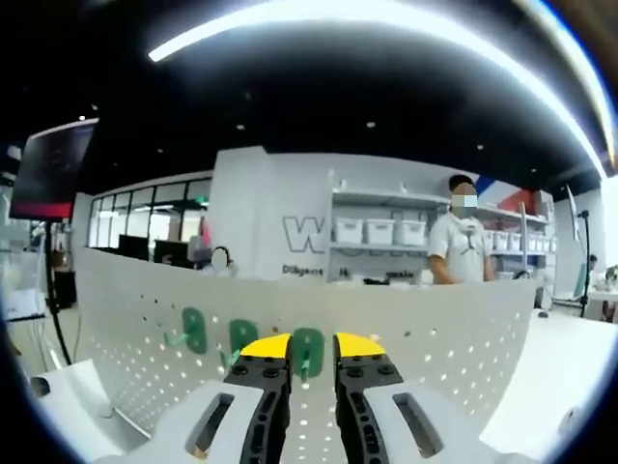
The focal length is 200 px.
So how far away from us is the spot at pixel 155,267 in this picture? Answer: approximately 0.154 metres
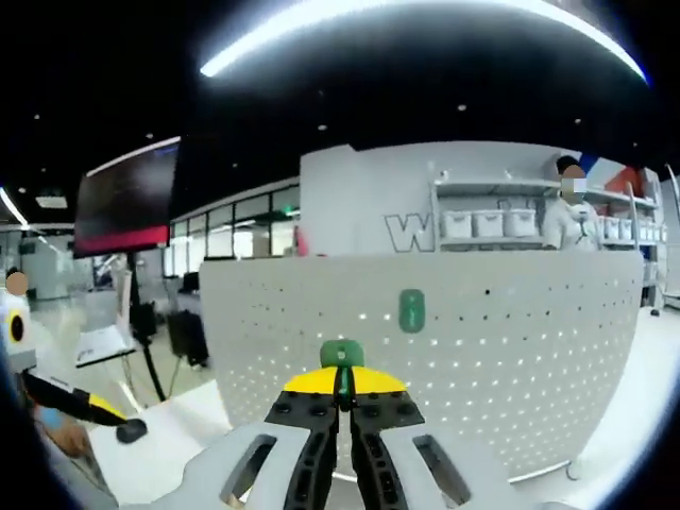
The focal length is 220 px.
So how far away from us is the white perforated mounting plate at pixel 499,351 in this picture? Answer: approximately 0.178 metres
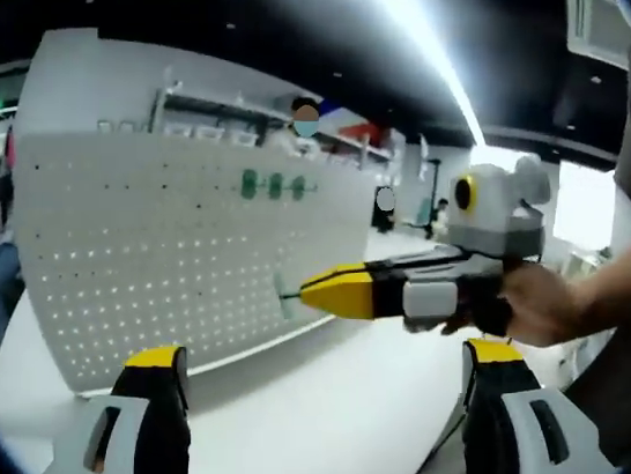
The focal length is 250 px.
So how far away from us is the spot at pixel 403,98 in this picture? Answer: approximately 3.373 metres
